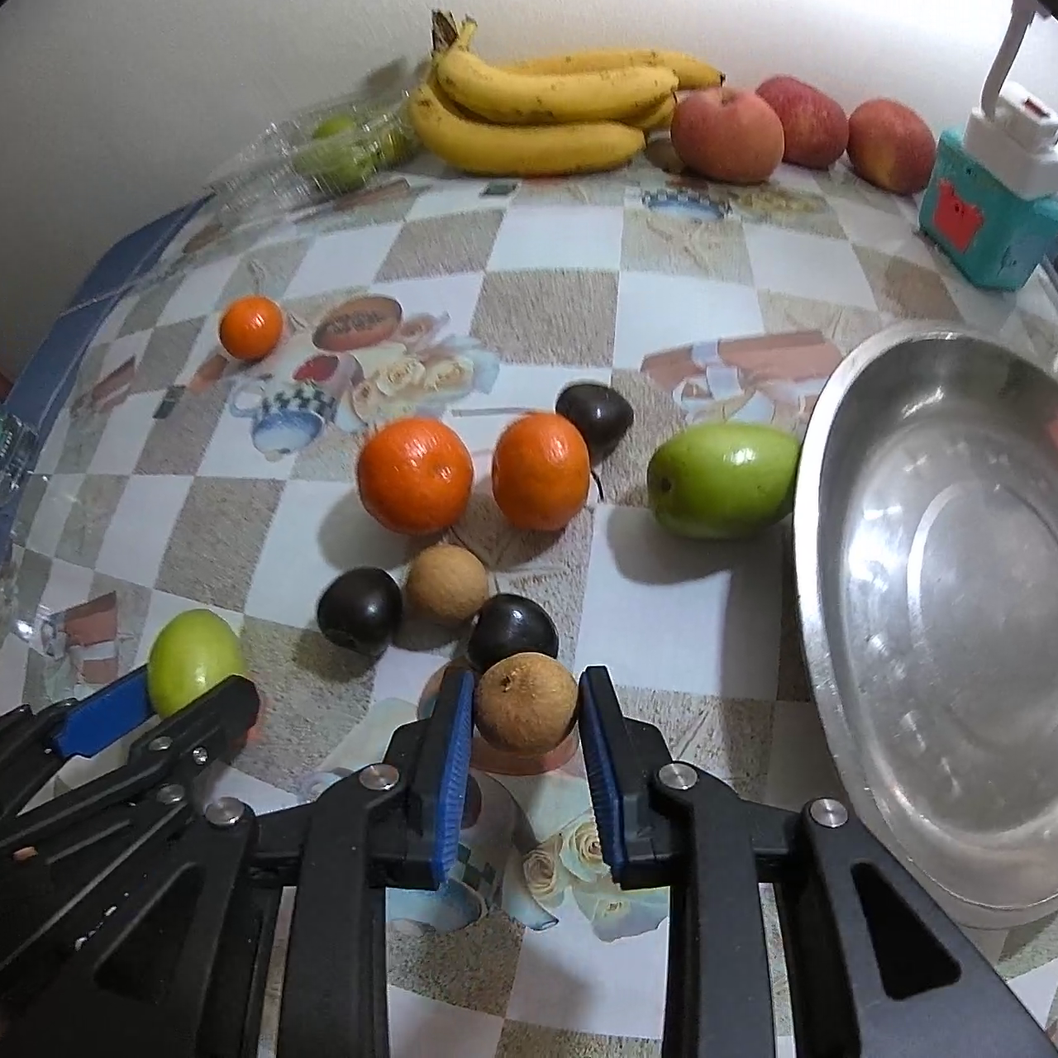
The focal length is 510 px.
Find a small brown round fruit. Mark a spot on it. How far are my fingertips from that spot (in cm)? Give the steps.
Where the fingertips would meet: pixel (524, 691), depth ≈ 12.9 cm
Small brown round fruit: pixel (524, 693), depth ≈ 10.9 cm
Forward = object depth - fingertip depth = 10.9 - 12.9 = -2.0 cm
Right of the fingertips ≈ 0.0 cm
Down from the fingertips ≈ -0.5 cm
Straight-line distance = √(forward² + right² + down²) = √((-2.0)² + 0.0² + (-0.5)²) = 2.1 cm
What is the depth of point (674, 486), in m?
0.14
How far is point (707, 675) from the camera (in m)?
0.15
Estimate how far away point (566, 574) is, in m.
0.17
